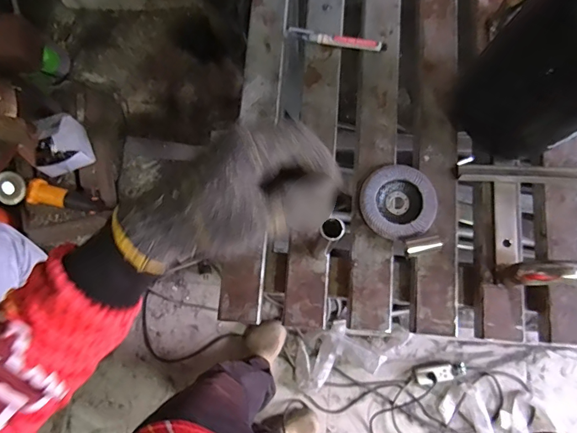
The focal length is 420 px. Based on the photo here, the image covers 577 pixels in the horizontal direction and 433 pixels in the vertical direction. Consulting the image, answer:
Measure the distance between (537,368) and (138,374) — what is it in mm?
1168

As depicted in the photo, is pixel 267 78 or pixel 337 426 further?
pixel 337 426

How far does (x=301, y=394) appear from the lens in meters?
1.222

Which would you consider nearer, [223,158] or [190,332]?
[223,158]

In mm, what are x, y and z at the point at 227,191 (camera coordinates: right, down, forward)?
(-40, -16, 275)

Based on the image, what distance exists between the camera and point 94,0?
1.395m

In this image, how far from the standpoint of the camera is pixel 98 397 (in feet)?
3.988

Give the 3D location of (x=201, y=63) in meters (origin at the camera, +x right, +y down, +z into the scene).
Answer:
(-0.284, -0.501, 1.377)

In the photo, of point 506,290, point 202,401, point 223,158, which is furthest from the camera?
point 202,401

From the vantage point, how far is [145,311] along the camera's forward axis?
1.269m

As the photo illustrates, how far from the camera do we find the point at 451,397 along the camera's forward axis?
1.207 meters

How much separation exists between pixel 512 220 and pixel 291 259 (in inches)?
10.45

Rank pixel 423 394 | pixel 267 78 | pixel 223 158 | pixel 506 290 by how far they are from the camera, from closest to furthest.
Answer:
pixel 223 158
pixel 506 290
pixel 267 78
pixel 423 394

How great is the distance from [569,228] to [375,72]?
0.300 metres

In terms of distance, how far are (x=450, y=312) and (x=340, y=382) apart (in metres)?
0.839

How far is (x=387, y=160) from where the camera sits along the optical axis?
1.693 ft

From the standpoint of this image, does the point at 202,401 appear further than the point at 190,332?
No

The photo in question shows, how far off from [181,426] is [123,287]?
0.300 meters

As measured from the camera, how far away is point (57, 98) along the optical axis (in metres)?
1.243

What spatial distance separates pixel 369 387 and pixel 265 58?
100.5 centimetres

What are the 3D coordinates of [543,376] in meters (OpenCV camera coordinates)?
(0.740, 0.466, 1.224)

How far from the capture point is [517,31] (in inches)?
15.83

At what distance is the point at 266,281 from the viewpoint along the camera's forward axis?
0.515 metres
